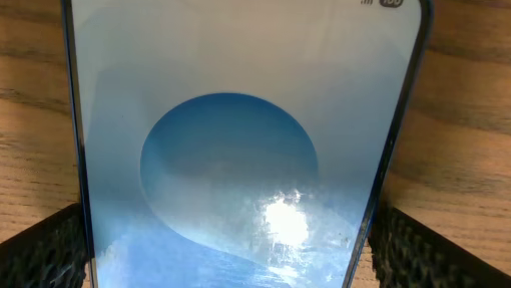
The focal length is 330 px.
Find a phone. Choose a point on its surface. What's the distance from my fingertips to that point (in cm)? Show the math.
Where the fingertips would meet: pixel (231, 223), depth ~ 9.5 cm
Phone: pixel (244, 55), depth ~ 7.2 cm
Ahead = object depth - fingertip depth = 7.2 - 9.5 = -2.3 cm
Right of the fingertips ~ 0.3 cm
Down from the fingertips ~ -4.5 cm
Distance = sqrt(ahead**2 + right**2 + down**2) = sqrt((-2.3)**2 + 0.3**2 + (-4.5)**2) = 5.1 cm
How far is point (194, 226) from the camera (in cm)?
8.9
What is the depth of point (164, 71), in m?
0.07
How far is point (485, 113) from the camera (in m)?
0.08
